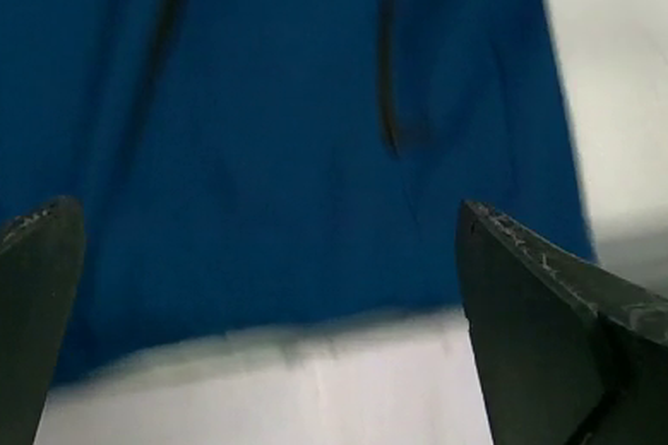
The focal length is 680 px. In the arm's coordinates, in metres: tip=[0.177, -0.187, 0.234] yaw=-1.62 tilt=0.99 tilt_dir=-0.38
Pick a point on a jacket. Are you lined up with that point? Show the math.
Jacket: pixel (269, 14)
Going straight down, the gripper lands at: (104, 183)
Offset right in the image ≈ 0.087 m
Offset up in the image ≈ 0.091 m
Image right, in the arm's axes = (cos(yaw), sin(yaw)) = (cos(-1.62), sin(-1.62)) = (-0.049, -0.999)
Image up, in the arm's axes = (-sin(yaw), cos(yaw)) = (0.999, -0.049)
Move = offset right × image right + offset up × image up = 0.087 × (-0.049, -0.999) + 0.091 × (0.999, -0.049) = (0.087, -0.091) m
Target = tip + move = (0.177, -0.187) + (0.087, -0.091) = (0.264, -0.278) m
Length of the move = √(0.087² + (-0.091)²) = 0.126 m
Lined up (within 0.02 m)? 0.126 ≥ 0.02, so no
